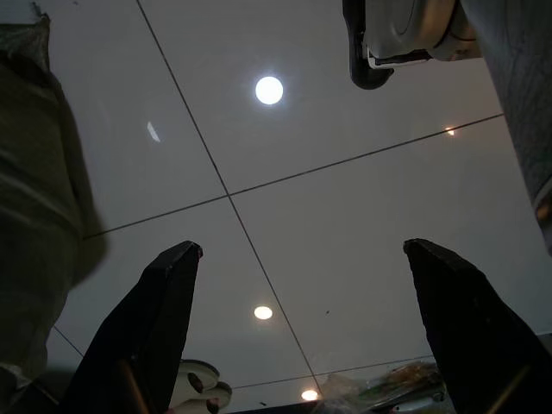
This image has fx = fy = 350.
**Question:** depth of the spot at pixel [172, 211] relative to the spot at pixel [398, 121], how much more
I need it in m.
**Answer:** Something like 0.112 metres.

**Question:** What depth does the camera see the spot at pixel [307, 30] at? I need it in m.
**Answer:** About 0.530 metres from the camera.

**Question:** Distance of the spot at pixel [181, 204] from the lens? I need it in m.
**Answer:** It's about 0.692 metres away.

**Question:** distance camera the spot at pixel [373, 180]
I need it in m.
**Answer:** Depth: 0.647 metres.

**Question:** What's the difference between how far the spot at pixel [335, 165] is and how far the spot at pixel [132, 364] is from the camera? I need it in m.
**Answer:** It's 0.572 metres farther away.

